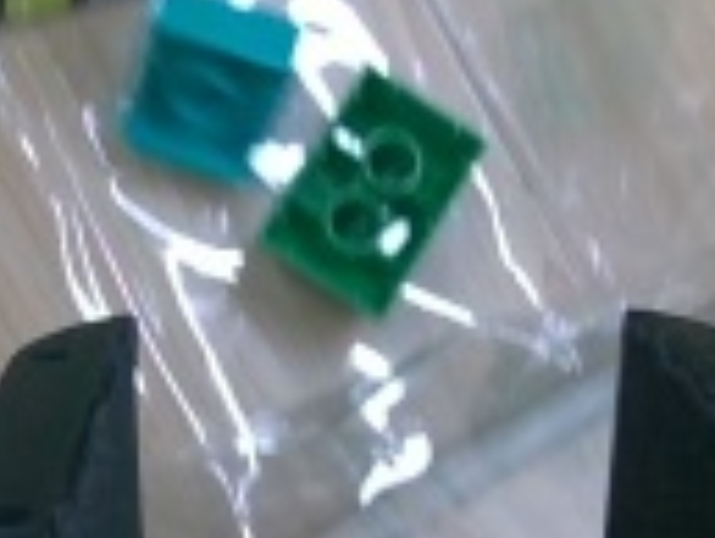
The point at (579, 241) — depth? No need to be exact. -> around 292 millimeters
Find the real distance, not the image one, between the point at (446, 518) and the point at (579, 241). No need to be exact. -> around 74 millimeters
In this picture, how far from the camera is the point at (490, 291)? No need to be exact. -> around 283 millimeters
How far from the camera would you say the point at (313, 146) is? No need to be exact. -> around 278 millimeters
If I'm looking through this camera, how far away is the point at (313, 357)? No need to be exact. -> around 268 millimeters
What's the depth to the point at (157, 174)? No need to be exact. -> around 267 millimeters
